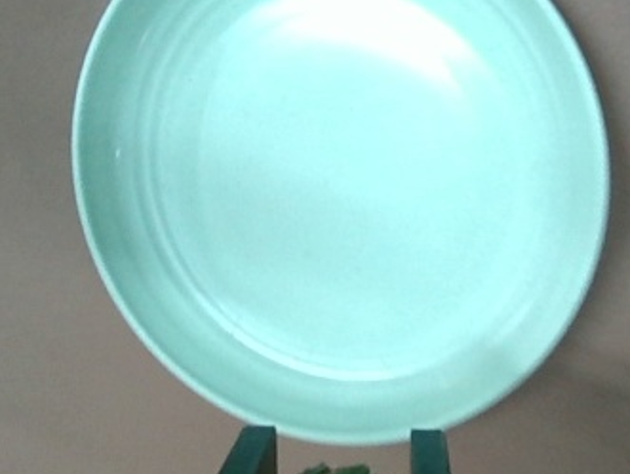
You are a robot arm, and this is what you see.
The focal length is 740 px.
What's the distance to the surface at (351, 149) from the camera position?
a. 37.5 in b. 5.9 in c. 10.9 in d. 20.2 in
c.
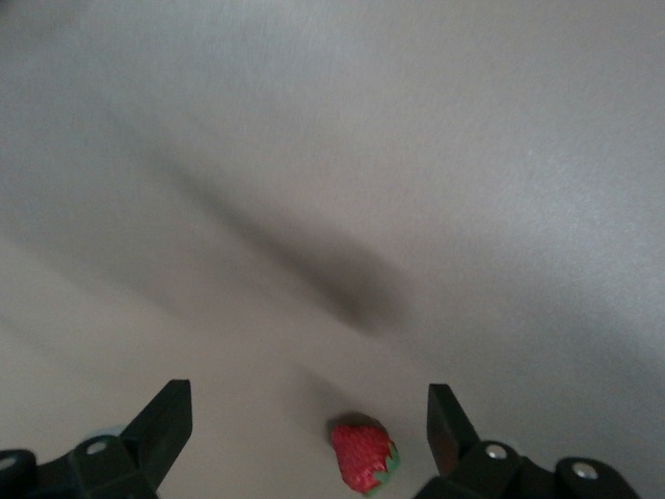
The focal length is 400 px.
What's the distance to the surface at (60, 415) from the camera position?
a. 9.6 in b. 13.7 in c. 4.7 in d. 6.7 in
a.
